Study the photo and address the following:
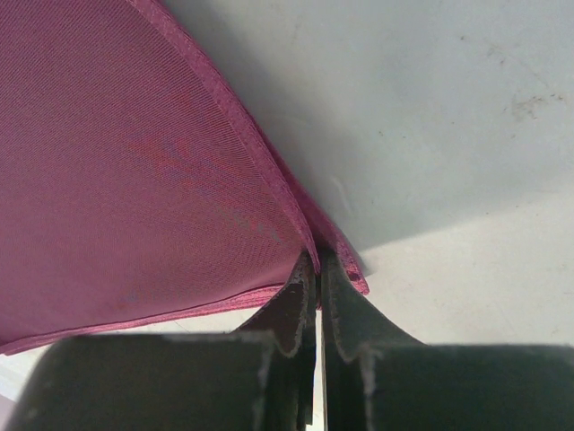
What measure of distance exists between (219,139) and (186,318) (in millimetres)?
140

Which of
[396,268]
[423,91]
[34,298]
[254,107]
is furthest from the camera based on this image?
[34,298]

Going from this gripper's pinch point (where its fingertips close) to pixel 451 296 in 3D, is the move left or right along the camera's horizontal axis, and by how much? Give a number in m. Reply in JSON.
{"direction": "right", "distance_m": 0.049}

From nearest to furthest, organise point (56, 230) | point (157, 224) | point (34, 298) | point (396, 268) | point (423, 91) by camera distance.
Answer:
point (423, 91) < point (396, 268) < point (157, 224) < point (56, 230) < point (34, 298)

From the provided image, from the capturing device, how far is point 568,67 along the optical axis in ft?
0.253

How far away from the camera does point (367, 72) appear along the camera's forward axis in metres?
0.095

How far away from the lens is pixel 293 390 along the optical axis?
0.160 feet

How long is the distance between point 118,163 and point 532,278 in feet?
0.514

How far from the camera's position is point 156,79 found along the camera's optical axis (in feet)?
0.402

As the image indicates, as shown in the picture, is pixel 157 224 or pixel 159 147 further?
pixel 157 224

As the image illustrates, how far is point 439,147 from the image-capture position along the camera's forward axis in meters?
0.101

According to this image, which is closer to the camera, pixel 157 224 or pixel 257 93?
pixel 257 93

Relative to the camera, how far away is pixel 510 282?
0.406ft

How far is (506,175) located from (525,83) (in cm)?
2.6

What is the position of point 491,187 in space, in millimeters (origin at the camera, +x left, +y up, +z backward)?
(-57, 8, -103)

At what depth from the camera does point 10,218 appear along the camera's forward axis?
8.84 inches

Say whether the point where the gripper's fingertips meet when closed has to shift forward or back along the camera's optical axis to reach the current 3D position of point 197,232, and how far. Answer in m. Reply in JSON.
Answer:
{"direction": "forward", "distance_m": 0.019}

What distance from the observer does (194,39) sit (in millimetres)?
106

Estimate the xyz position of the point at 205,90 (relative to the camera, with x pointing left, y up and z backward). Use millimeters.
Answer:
(24, 37, -118)

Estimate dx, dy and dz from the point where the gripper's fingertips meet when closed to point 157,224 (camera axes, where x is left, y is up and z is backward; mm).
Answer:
(69, 13, -27)

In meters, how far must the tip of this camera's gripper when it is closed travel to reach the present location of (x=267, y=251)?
0.022

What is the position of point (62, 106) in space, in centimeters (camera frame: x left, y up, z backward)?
(8.1, 4.0, -14.8)

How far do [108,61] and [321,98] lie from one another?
0.070 metres

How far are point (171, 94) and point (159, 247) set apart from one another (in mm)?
86

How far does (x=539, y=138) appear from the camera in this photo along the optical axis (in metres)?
0.089

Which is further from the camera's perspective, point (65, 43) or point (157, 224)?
point (157, 224)

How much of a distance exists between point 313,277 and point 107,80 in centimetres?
9.2
